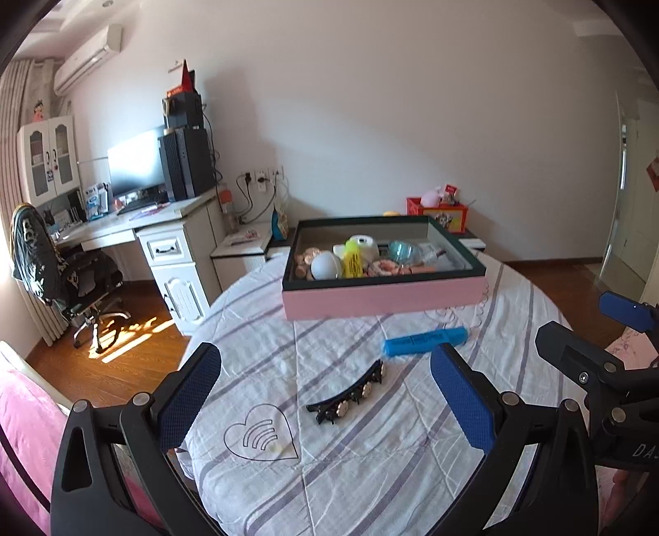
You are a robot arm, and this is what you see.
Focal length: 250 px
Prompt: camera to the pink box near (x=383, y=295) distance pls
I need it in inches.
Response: I'd estimate 12.5 in.

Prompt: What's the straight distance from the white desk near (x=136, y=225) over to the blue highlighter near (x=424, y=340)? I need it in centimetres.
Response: Straight line: 127.8 cm.

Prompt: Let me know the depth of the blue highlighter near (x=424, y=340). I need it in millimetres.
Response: 265 mm.

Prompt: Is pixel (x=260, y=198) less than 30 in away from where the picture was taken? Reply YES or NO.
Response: NO

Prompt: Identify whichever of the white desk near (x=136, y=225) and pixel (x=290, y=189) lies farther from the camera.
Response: Pixel (x=290, y=189).

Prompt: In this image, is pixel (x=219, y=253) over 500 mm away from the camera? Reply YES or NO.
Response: YES

